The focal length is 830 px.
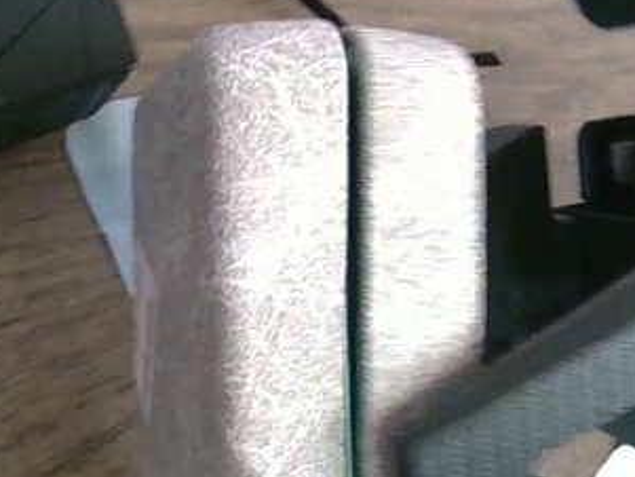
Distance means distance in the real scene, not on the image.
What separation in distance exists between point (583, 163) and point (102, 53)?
112 mm

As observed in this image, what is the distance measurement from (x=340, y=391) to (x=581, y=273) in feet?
0.359

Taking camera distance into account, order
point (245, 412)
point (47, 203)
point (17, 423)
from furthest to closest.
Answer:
point (47, 203), point (17, 423), point (245, 412)

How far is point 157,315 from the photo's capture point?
0.409 ft

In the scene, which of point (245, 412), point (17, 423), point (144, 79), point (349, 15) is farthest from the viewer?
point (349, 15)

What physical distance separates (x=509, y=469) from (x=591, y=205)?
10.8 cm

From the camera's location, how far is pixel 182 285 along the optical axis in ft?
0.360

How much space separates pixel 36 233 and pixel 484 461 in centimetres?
12.9

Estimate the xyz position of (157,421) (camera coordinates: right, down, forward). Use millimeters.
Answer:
(-25, 29, 129)

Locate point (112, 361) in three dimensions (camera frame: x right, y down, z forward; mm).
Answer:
(-48, 29, 191)

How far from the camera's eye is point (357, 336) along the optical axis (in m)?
0.101

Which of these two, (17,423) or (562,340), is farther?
(17,423)

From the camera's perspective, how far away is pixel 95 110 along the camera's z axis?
0.673 ft

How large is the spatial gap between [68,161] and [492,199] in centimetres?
10.2

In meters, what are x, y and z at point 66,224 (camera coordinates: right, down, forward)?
(-0.061, -0.003, 0.196)

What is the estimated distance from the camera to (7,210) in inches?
7.37

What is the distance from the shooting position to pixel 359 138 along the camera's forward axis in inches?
3.94

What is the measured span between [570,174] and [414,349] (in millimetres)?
272

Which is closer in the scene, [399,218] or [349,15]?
[399,218]

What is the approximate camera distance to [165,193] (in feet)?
0.381

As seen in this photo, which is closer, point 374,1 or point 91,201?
point 91,201

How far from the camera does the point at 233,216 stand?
9.5 cm

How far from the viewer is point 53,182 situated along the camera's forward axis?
198mm
